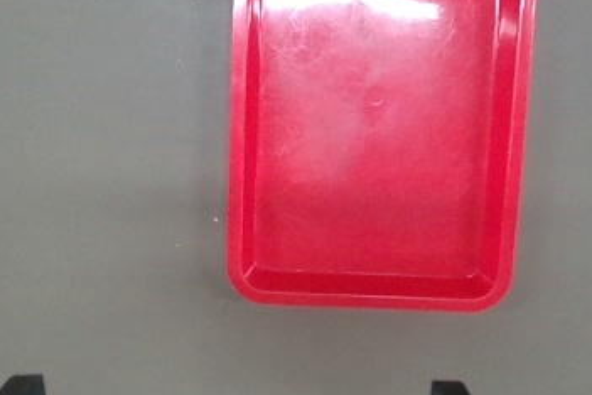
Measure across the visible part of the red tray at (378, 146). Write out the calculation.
True size ≈ 26.1 cm
Opposite edges: (229, 118), (524, 128)
Size in the image = √((524 − 229)² + (128 − 118)²) = 295 px
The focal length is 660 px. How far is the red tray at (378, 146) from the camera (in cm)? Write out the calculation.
Depth = focal length × true size ÷ size in the image = 660 × 26.1 ÷ 295 = 58.4 cm
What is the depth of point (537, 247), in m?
0.625
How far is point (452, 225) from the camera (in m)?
0.622
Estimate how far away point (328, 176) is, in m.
0.621
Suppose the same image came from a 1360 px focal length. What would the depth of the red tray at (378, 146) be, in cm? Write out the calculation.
Depth = focal length × true size ÷ size in the image = 1360 × 26.1 ÷ 295 = 120.3 cm
